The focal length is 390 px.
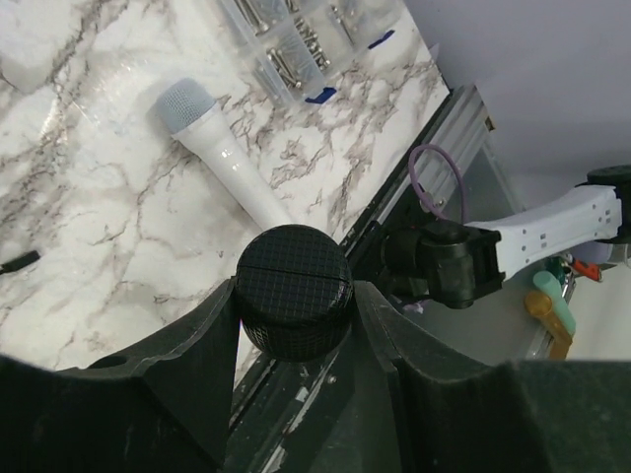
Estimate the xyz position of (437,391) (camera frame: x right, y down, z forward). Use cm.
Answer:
(1.5, 1.9, 4.9)

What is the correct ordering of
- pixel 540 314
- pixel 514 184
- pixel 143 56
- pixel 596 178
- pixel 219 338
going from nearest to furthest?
pixel 219 338 → pixel 143 56 → pixel 596 178 → pixel 514 184 → pixel 540 314

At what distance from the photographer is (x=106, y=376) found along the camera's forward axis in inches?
2.20

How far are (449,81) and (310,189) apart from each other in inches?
13.53

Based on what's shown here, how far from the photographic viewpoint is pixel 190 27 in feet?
1.139

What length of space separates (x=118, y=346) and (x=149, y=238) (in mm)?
96

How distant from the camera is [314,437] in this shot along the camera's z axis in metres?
0.463

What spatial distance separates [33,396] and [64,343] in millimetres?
323

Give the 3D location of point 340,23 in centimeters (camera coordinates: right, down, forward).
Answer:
(2.6, -25.4, 44.7)

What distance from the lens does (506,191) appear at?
2.276ft

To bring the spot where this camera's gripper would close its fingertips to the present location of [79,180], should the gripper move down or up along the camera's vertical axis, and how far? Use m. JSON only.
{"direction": "up", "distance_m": 0.067}

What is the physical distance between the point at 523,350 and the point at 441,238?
50.5 centimetres

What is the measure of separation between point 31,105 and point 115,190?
82mm

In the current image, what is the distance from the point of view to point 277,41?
1.306 feet

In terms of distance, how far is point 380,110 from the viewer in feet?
1.634

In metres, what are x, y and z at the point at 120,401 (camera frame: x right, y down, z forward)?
(-0.027, 0.022, 0.052)

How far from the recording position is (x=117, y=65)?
0.315 m

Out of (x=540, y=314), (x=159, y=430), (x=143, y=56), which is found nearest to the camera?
(x=159, y=430)

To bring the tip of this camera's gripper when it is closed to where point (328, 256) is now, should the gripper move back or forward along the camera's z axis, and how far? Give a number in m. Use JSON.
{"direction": "back", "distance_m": 0.020}

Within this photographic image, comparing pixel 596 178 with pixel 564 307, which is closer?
pixel 596 178

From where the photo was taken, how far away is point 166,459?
7.2 cm

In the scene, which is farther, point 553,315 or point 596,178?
point 553,315

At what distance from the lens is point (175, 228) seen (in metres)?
0.352

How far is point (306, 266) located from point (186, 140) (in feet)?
0.787

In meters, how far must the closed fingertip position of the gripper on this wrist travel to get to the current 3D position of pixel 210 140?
0.219

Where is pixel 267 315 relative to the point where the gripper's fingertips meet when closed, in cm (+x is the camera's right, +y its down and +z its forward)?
(-0.9, 0.4, -3.0)

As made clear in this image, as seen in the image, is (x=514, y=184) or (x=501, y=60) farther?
(x=514, y=184)
